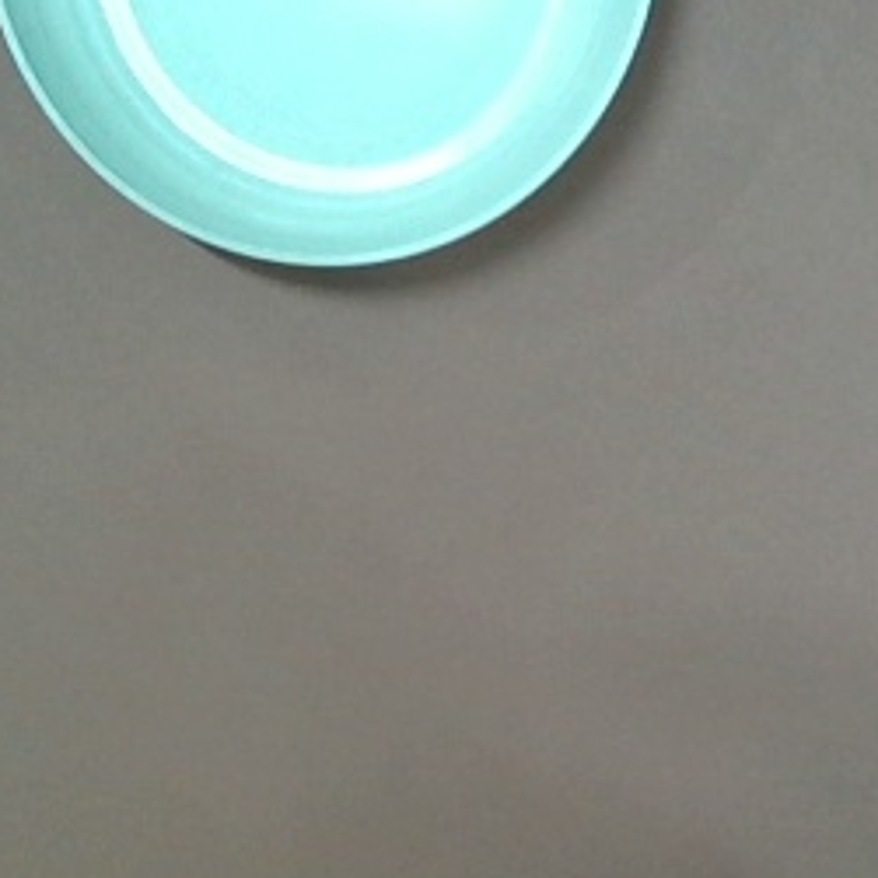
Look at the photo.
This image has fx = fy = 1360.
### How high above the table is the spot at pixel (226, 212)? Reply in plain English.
The spot at pixel (226, 212) is 0.8 inches above the table.

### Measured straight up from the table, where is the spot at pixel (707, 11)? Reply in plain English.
Measured up from the table, the spot at pixel (707, 11) is at 0.0 inches.

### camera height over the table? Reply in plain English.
The lens's height over the table is 17.0 inches.

